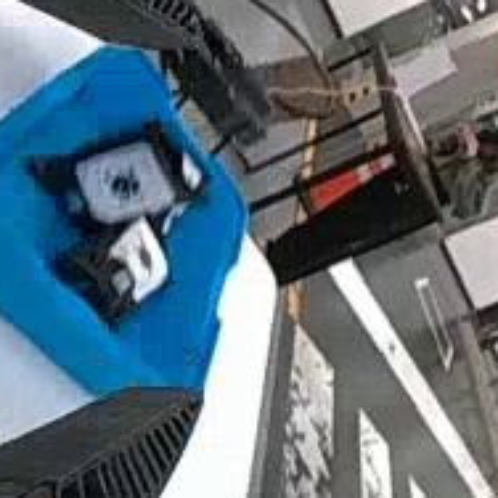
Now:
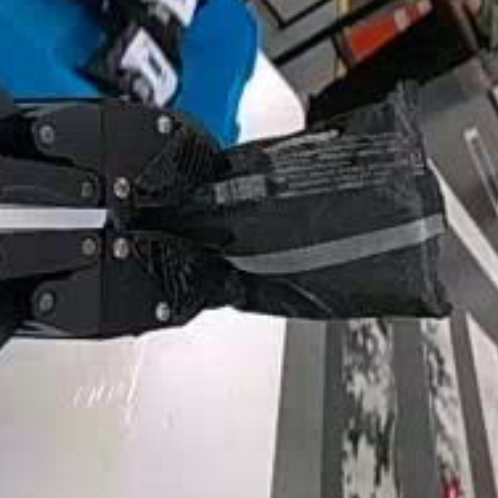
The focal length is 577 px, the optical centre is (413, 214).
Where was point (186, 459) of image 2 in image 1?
out of view
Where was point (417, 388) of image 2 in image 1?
out of view
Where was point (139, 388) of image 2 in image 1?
out of view
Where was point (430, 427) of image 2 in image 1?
out of view
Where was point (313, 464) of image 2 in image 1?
out of view
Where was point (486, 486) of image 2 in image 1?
out of view
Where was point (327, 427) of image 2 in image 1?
out of view
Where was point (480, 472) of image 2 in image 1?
out of view
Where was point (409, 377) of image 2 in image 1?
out of view
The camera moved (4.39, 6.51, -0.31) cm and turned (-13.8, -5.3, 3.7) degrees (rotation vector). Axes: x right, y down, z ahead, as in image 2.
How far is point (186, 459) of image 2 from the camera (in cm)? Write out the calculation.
Same point in image 1: out of view, so can't triangulate
Depth by eye ≈ 43.2 cm
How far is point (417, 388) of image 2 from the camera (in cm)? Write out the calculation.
Same point in image 1: out of view, so can't triangulate
Depth by eye ≈ 273.6 cm
